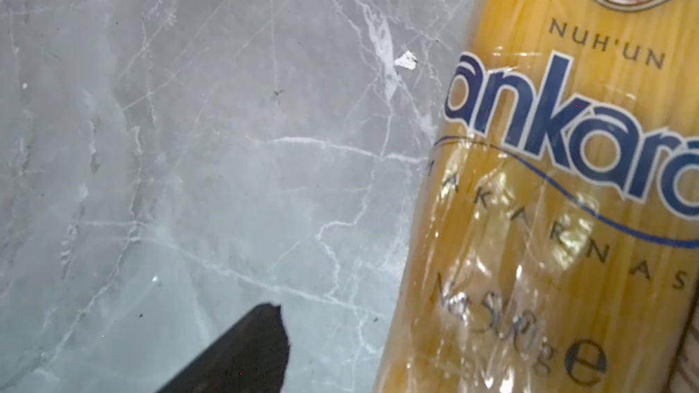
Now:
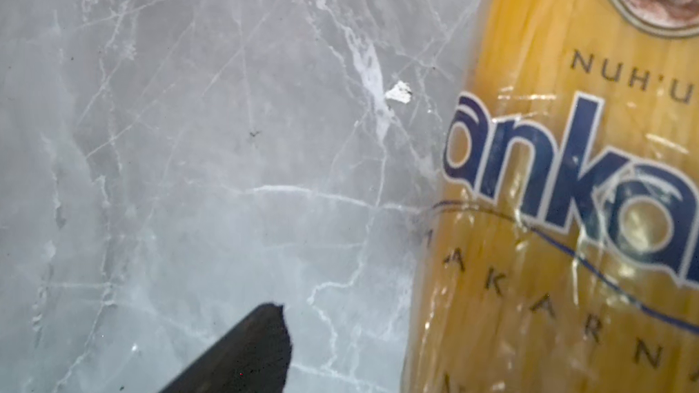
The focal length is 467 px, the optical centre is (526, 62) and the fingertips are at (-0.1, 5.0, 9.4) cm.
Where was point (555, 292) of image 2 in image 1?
[529, 205]
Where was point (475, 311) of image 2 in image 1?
[465, 221]
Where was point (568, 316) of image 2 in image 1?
[539, 223]
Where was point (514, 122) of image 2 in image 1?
[503, 73]
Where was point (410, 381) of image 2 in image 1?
[409, 284]
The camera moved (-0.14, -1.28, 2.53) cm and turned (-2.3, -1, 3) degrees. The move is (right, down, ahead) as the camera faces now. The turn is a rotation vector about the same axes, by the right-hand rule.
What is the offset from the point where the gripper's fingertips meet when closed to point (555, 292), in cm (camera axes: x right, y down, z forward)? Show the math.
Match in image 1: (529, 205)
Lens distortion: small
Corrected for the turn = (529, 205) rotated by (2.3, 1, -3) degrees = (544, 184)
Disparity in y = 184 − 292 = -108 px
Pixels from centre = 184 − 62 = 122 px
Depth = (focal length × move down − pixels from centre × move ahead) ÷ disparity = (467 × (-1.28) − 122 × 2.53) ÷ (-108) = (-597.76 − 308.66) ÷ (-108) = -906.42 ÷ (-108) = 8.4 cm
Right of the camera ≈ 0.5 cm
Down from the camera ≈ 3.9 cm
From the fingertips = (right, down, depth) − fingertips = (0.5, 3.9, 8.4) − (-0.1, 5.0, 9.4) = (0.6, -1.1, -1.0) cm
Between the fingers? maybe
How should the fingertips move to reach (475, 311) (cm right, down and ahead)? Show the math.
Match in image 1: (465, 221)
Lens distortion: small
Corrected for the turn = (465, 221) rotated by (2.3, 1, -3) degrees = (482, 203)
Disparity in y = 203 − 311 = -108 px
Pixels from centre = 203 − 62 = 141 px
Depth = (focal length × move down − pixels from centre × move ahead) ÷ disparity = (467 × (-1.28) − 141 × 2.53) ÷ (-108) = (-597.76 − 356.73) ÷ (-108) = -954.49 ÷ (-108) = 8.8 cm
Right of the camera ≈ -1.0 cm
Down from the camera ≈ 4.4 cm
From the fingertips = (right, down, depth) − fingertips = (-1.0, 4.4, 8.8) − (-0.1, 5.0, 9.4) = (-0.9, -0.6, -0.6) cm
Between the fingers? yes
